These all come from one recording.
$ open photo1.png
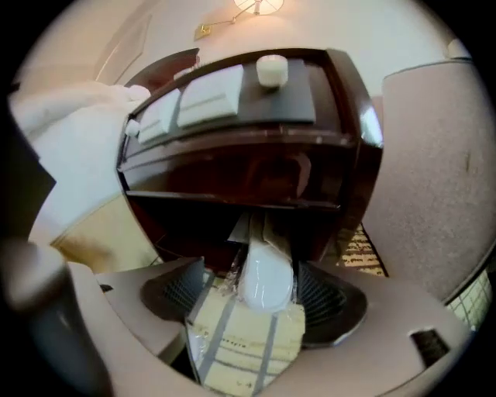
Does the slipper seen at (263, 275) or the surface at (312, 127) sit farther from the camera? slipper seen at (263, 275)
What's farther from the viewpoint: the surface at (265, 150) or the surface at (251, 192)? surface at (251, 192)
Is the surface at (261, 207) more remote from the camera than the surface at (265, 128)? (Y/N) Y
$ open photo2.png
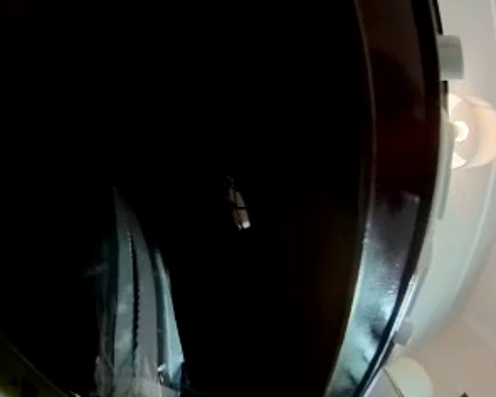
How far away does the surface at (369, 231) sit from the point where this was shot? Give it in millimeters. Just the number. 141
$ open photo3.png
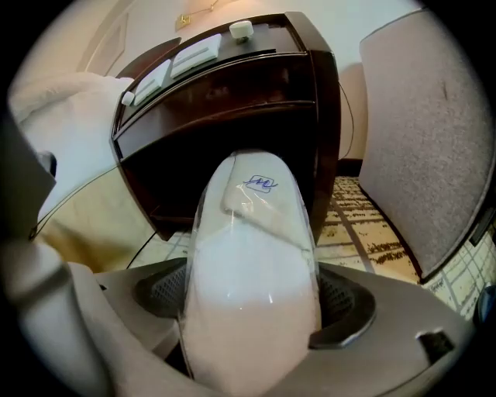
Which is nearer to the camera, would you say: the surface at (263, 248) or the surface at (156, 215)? surface at (263, 248)
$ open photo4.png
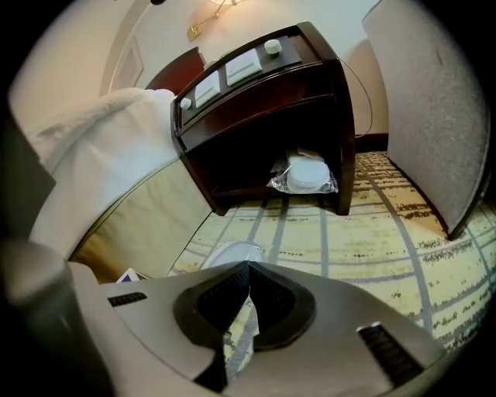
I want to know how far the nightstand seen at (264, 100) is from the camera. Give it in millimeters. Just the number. 201
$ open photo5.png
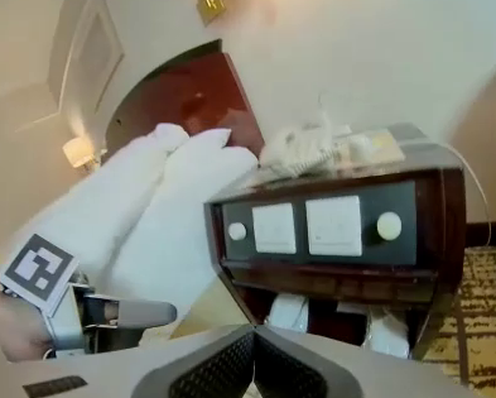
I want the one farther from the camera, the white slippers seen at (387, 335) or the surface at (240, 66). surface at (240, 66)
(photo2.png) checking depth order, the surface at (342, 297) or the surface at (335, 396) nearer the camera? surface at (342, 297)
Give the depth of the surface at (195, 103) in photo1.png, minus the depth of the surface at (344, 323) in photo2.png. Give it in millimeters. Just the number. -55
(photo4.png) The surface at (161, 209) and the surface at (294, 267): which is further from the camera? surface at (161, 209)
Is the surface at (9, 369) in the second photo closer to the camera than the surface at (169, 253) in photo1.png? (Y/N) Y
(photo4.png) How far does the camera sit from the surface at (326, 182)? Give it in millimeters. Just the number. 203
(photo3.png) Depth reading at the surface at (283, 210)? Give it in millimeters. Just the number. 85
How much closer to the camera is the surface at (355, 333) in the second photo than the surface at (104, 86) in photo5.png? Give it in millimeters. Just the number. 1004
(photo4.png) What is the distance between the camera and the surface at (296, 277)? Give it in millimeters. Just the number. 68
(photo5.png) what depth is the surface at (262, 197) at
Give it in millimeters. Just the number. 378
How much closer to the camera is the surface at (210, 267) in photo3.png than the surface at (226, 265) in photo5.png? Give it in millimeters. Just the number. 388
